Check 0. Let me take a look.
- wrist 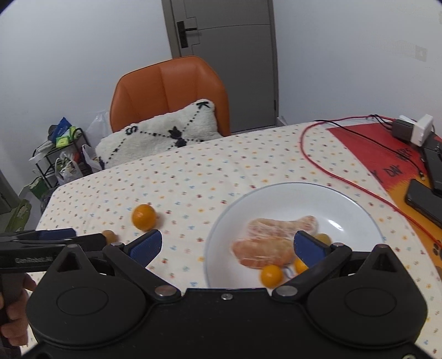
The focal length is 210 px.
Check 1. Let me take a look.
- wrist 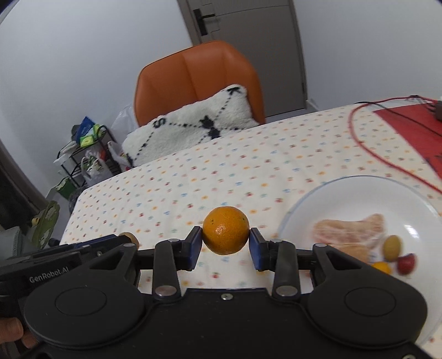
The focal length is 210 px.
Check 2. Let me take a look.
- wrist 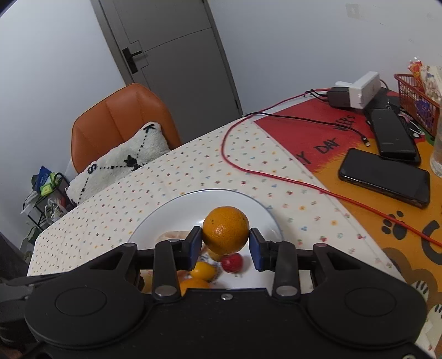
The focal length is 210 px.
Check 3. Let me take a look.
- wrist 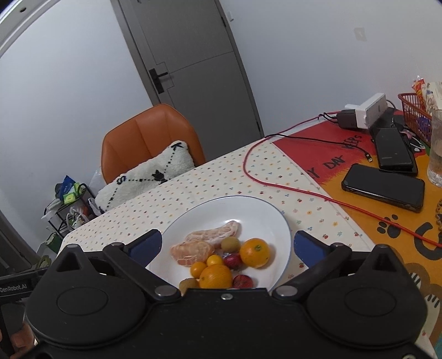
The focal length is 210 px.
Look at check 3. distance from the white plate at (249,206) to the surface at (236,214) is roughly 2.8 centimeters
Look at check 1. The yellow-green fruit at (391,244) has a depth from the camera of 15.2 centimeters.
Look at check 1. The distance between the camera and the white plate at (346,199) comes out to 21.1 centimeters.
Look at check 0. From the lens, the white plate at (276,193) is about 27.3 centimeters away.
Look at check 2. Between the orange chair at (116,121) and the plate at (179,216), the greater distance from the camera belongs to the orange chair.
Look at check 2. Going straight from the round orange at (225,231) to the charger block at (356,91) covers 42.1 centimeters.
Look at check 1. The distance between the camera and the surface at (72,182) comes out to 176.5 centimeters.
